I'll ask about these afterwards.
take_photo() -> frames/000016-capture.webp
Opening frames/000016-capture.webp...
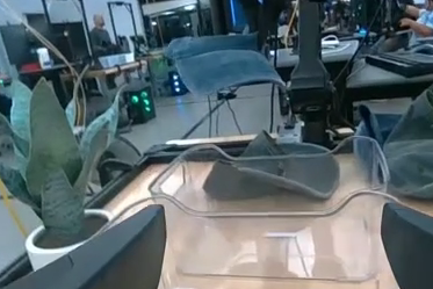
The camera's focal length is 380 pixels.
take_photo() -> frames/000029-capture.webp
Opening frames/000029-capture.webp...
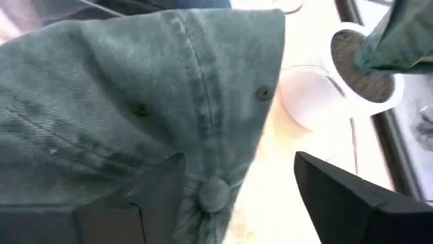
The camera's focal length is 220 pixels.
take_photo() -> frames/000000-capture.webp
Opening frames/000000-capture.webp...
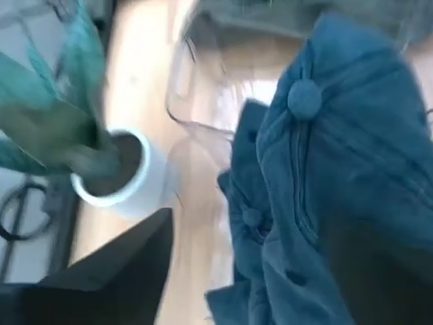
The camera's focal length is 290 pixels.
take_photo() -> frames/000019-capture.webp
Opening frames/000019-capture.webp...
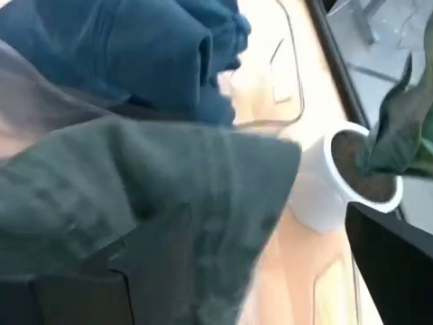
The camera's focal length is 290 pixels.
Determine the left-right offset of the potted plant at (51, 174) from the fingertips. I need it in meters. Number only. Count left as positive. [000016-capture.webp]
0.184
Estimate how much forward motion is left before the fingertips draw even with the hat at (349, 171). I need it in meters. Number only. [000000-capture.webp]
0.012
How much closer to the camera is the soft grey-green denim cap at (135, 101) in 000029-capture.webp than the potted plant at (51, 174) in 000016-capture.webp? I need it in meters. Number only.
0.261
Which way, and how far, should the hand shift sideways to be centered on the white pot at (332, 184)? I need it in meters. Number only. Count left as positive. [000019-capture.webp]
-0.069
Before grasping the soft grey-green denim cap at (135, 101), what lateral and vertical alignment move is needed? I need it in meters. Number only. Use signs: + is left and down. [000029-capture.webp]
0.046, -0.031
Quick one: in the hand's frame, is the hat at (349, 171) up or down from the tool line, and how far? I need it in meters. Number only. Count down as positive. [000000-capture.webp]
-0.013
